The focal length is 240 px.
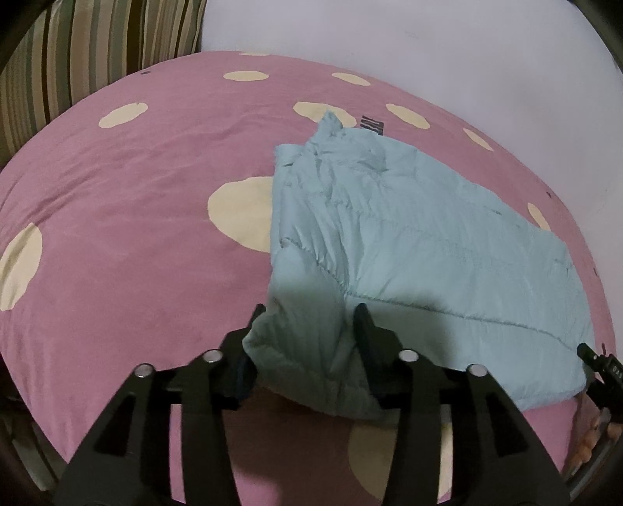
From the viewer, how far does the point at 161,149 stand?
0.228m

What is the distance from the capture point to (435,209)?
0.654 ft

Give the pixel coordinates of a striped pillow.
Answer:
(90, 51)

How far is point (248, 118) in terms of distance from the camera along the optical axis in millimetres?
299

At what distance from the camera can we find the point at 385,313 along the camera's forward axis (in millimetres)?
143

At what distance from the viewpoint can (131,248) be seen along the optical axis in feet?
0.505

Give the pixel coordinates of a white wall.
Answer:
(428, 47)

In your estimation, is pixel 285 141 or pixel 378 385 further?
pixel 285 141

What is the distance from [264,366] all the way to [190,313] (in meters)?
0.083

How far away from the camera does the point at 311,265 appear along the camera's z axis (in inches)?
5.02

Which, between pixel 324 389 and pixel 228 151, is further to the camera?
pixel 228 151

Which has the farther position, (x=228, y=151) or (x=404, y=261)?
(x=228, y=151)

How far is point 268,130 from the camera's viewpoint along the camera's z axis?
28.7cm

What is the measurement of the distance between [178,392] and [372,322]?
3.28 inches

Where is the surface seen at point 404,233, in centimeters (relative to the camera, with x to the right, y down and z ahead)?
(7.3, -1.3, 17.4)

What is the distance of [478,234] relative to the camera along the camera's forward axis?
0.199m

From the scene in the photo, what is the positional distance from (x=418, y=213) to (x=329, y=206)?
0.275 feet

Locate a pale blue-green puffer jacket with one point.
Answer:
(421,249)

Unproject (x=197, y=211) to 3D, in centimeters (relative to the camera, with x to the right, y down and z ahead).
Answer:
(-9.7, -3.3, 18.8)

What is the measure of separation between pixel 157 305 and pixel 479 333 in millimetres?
236
